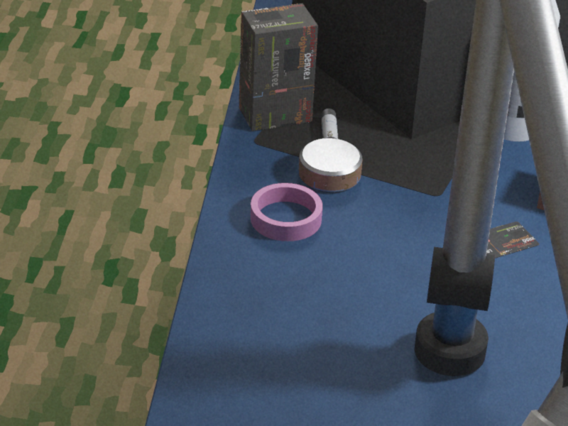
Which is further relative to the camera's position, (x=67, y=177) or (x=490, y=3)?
(x=67, y=177)

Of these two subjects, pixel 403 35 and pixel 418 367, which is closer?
pixel 418 367

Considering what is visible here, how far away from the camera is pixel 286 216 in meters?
1.927

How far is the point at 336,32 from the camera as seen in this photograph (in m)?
2.150

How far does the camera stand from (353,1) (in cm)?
208.7

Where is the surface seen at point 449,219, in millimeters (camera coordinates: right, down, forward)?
(183, 7, 1617)

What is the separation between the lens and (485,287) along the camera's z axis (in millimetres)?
1625

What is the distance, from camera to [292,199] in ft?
6.397

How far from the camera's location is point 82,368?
2.607 m

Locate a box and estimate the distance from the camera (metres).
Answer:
(277, 66), 2.025 metres

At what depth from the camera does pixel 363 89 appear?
2140 millimetres

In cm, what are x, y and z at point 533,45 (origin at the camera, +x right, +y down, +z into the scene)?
(23.7, -15.9, 139.3)

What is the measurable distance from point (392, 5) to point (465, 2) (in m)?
0.100

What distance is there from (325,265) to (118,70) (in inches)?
65.00

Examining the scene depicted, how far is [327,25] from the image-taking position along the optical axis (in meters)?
2.163

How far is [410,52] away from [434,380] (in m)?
0.522

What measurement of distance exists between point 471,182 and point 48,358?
124.8cm

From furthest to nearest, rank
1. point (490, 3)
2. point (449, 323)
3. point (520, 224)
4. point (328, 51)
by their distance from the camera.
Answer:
point (328, 51) > point (520, 224) > point (449, 323) > point (490, 3)

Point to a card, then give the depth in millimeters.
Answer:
(509, 239), 1906 millimeters
